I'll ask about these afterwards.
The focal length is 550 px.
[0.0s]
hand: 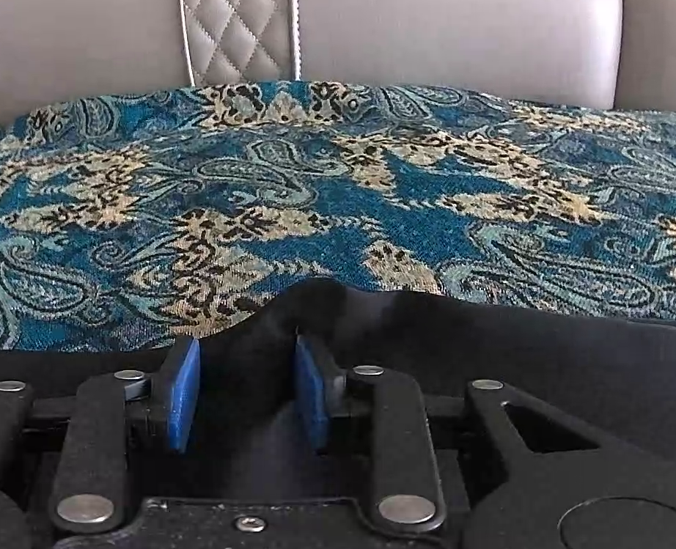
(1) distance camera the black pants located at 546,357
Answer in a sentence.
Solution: The picture puts the black pants located at 546,357 at a depth of 14.8 cm.
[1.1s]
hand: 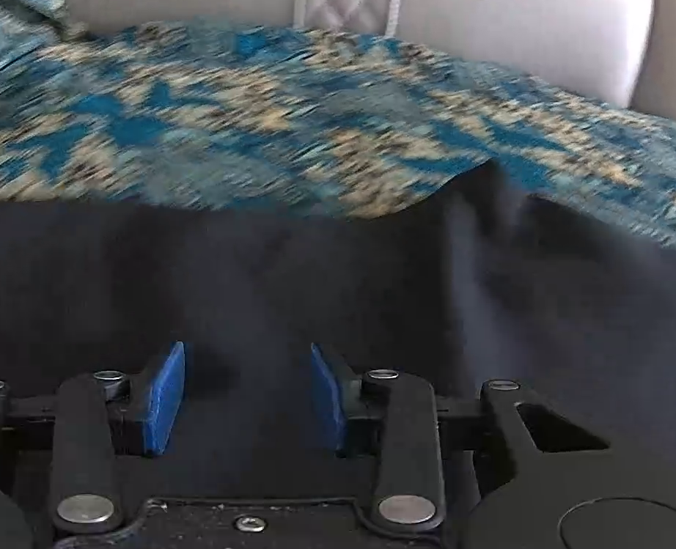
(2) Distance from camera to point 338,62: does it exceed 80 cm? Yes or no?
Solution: No.
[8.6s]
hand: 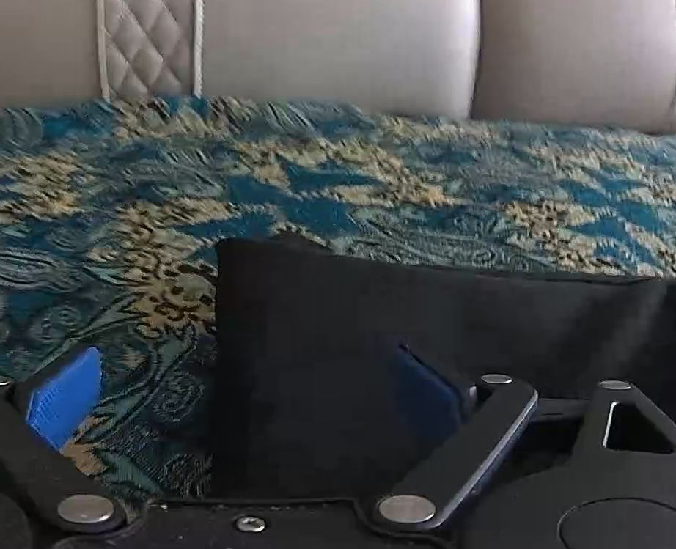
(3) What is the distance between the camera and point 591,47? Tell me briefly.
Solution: In camera coordinates, point 591,47 has a depth of 53.0 cm.
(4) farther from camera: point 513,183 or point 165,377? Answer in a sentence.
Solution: Checking point 513,183 against point 165,377, the farther from the camera turns out to be point 513,183.
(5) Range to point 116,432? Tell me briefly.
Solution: The depth of point 116,432 is 17.8 cm.
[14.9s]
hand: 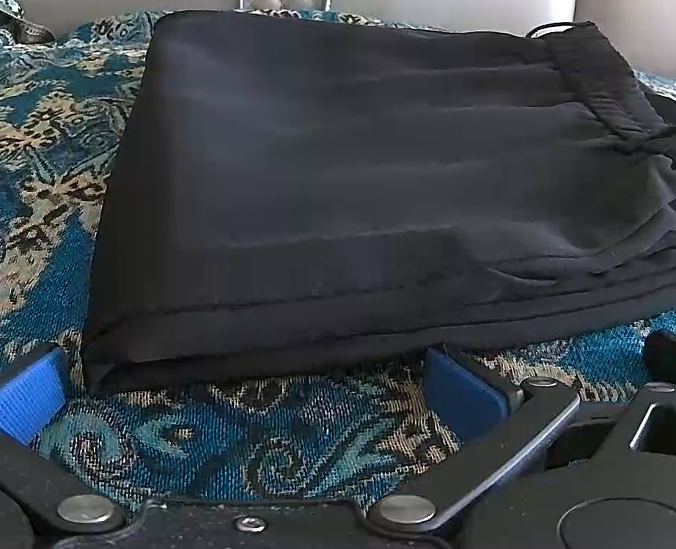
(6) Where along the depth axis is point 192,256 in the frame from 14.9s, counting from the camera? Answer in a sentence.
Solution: Point 192,256 in the frame from 14.9s is at a depth of 14.1 cm.
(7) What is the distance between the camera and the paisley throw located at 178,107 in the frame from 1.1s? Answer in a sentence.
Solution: The paisley throw located at 178,107 in the frame from 1.1s has a depth from the camera of 31.7 cm.
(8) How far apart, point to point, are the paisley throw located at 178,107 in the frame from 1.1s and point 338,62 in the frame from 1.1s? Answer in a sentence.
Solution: A string stretched from the paisley throw located at 178,107 in the frame from 1.1s to point 338,62 in the frame from 1.1s would measure 15.4 cm.
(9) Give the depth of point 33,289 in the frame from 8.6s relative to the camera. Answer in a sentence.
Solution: The distance from the camera to point 33,289 in the frame from 8.6s is 23.2 cm.
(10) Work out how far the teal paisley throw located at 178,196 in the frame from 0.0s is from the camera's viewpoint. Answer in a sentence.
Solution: The range from the camera to the teal paisley throw located at 178,196 in the frame from 0.0s is 26.4 cm.
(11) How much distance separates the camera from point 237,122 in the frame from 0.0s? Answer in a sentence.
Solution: The estimated depth of point 237,122 in the frame from 0.0s from the camera is 36.2 cm.
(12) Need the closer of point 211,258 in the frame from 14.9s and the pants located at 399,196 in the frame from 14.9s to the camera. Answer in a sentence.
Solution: Weighing point 211,258 in the frame from 14.9s against the pants located at 399,196 in the frame from 14.9s for camera distance, the nearer is point 211,258 in the frame from 14.9s.
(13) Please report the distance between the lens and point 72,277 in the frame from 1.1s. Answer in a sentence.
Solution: The picture puts point 72,277 in the frame from 1.1s at a depth of 18.3 cm.
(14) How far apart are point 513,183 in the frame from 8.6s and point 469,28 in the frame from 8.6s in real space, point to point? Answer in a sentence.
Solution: From point 513,183 in the frame from 8.6s to point 469,28 in the frame from 8.6s it is 22.8 cm.
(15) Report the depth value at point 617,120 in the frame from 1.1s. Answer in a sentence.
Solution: The distance between the camera and point 617,120 in the frame from 1.1s comes out to 41.4 cm.
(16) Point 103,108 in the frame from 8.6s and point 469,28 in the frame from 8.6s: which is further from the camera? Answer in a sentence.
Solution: Between point 469,28 in the frame from 8.6s and point 103,108 in the frame from 8.6s, the one that lies farther from the camera is point 469,28 in the frame from 8.6s.
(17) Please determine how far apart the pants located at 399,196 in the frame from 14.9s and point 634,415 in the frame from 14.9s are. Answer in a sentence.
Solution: The segment joining the pants located at 399,196 in the frame from 14.9s and point 634,415 in the frame from 14.9s has a length of 10.8 cm.
